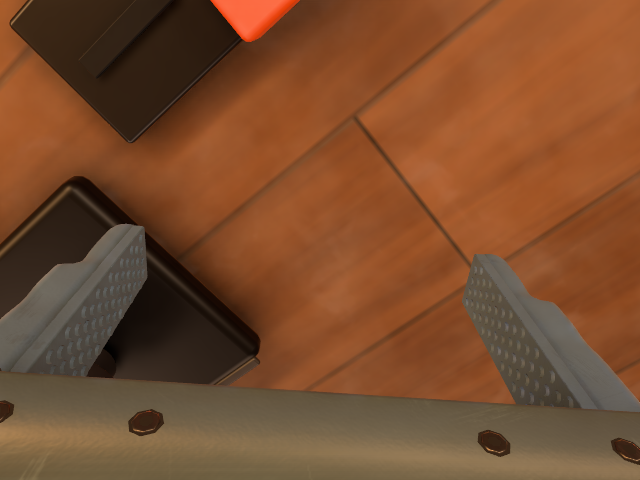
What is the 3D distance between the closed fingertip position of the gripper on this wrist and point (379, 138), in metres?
0.140

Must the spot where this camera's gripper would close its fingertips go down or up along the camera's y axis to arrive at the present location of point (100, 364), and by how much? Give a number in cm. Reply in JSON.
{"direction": "down", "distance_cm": 7.0}

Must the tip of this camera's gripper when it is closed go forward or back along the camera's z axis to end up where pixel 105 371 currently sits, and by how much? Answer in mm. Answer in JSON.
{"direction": "forward", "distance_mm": 110}

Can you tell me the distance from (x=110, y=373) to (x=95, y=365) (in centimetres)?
3.8

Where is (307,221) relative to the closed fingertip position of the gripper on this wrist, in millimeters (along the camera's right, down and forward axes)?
(-5, -20, 138)

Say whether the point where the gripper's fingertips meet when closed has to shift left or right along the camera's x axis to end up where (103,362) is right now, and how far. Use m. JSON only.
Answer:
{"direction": "left", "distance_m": 0.134}

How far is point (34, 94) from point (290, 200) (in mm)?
155

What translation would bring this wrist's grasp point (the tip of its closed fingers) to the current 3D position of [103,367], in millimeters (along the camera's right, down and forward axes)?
(-133, 72, 135)

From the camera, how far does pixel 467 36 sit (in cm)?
25.7

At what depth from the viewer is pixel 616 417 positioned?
0.077 m

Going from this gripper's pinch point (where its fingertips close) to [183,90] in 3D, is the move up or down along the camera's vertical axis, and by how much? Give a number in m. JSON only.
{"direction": "up", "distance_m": 0.087}

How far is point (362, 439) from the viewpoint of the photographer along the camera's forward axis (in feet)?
0.223

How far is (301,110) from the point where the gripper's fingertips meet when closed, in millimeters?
137

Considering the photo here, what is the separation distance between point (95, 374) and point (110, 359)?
0.040 metres

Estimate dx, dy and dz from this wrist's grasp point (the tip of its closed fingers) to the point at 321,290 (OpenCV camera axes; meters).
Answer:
(0.004, 0.026, 0.160)

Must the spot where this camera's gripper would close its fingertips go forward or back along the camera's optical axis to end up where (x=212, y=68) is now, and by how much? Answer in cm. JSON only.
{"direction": "forward", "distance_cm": 8.4}

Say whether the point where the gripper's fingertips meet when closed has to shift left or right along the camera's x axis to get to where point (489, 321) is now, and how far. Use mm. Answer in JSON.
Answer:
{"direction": "right", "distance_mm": 55}

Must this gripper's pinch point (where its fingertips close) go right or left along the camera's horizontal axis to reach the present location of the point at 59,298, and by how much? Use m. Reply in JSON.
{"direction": "left", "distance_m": 0.059}

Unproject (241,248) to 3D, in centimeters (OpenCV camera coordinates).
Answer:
(-5.1, 0.6, 30.9)

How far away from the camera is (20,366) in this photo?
9.2 centimetres
